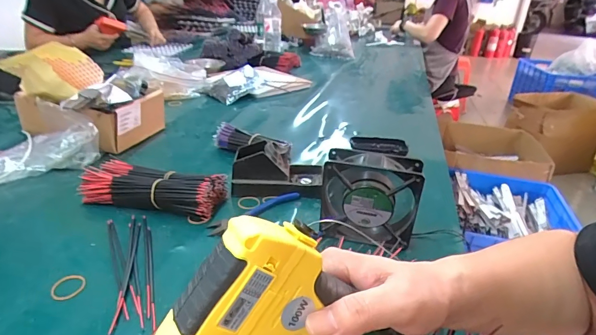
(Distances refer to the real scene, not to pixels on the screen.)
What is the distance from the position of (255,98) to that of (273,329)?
0.924 metres

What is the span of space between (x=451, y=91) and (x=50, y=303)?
2.465 meters

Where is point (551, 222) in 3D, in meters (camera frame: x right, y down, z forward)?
(1.040, 0.224, 1.545)

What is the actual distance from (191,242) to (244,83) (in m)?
0.672

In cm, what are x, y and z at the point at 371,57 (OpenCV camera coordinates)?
(33.3, -50.2, 171.0)

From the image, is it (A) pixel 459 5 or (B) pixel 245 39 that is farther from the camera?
(A) pixel 459 5

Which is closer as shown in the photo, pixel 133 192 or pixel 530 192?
pixel 133 192

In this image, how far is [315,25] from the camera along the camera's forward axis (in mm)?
1774

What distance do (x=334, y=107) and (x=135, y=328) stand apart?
0.867 m

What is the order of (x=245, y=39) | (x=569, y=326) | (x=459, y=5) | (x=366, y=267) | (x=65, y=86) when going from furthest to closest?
(x=459, y=5) > (x=245, y=39) > (x=65, y=86) > (x=569, y=326) > (x=366, y=267)

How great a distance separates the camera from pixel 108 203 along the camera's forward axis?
56.3cm

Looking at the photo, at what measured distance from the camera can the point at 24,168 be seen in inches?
24.39

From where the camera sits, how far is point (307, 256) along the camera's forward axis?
0.617 ft

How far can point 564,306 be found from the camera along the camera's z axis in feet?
0.995

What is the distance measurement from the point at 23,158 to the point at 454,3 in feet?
6.790

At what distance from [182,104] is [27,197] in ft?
1.578

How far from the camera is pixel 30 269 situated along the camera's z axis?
443mm

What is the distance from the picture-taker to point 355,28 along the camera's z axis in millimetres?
2157

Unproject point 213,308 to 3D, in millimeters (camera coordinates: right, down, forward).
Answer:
(-38, 64, 170)

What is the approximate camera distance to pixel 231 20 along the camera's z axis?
2.235 metres

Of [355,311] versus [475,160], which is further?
[475,160]

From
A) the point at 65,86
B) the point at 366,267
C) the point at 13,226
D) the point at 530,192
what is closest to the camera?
the point at 366,267

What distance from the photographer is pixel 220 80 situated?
44.32 inches
